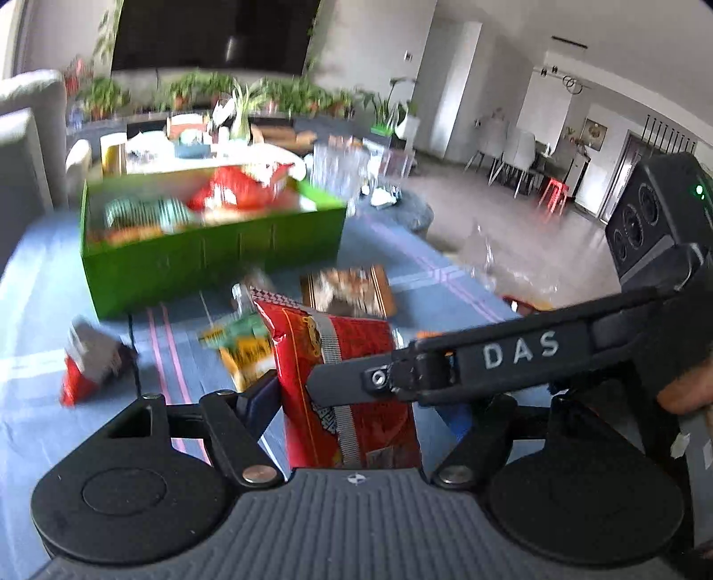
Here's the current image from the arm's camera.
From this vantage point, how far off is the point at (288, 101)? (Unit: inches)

About 88.2 inches

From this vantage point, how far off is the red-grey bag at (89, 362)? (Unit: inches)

About 6.4 inches

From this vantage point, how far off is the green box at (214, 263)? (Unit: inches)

About 10.9 inches

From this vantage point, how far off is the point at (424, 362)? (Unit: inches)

About 3.3 inches

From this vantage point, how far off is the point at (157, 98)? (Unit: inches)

About 66.5 inches

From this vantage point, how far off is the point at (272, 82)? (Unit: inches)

About 83.8 inches

